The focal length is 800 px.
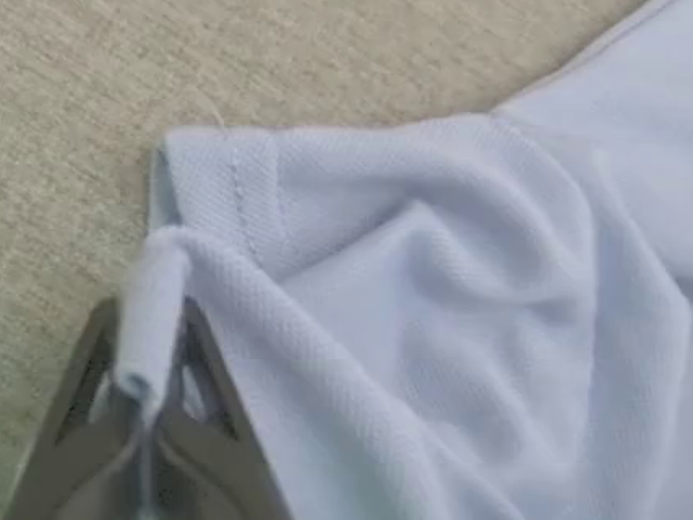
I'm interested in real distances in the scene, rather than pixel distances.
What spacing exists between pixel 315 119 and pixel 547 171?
0.144ft

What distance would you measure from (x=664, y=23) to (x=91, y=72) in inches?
5.76

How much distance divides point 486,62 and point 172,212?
8.2 centimetres

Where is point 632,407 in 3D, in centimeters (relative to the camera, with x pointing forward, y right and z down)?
(16.8, 5.2, 2.8)

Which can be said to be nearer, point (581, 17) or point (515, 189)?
point (515, 189)

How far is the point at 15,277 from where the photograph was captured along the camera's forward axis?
12.0 centimetres

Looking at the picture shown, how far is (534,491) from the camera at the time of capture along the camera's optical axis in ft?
0.50

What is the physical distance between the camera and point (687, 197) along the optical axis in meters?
0.20

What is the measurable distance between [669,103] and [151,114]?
12.7 cm

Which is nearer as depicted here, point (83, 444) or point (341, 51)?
point (83, 444)

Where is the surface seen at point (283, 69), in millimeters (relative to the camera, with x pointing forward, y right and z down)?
(155, -12, -37)

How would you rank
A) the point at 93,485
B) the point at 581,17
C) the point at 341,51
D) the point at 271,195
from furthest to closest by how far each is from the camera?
the point at 581,17, the point at 341,51, the point at 271,195, the point at 93,485

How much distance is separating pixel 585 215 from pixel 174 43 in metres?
0.08

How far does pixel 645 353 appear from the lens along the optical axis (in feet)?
0.56

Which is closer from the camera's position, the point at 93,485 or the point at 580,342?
the point at 93,485

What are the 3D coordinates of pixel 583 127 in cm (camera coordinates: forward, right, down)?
(18.9, 4.9, -2.8)

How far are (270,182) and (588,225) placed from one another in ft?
0.21

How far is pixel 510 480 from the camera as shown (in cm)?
14.9

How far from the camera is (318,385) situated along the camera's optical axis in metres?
0.11

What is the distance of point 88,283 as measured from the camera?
12.6 cm

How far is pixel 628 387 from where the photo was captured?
0.17 m

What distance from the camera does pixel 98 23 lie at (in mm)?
135

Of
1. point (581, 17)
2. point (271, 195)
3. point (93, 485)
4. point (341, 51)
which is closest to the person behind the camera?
point (93, 485)
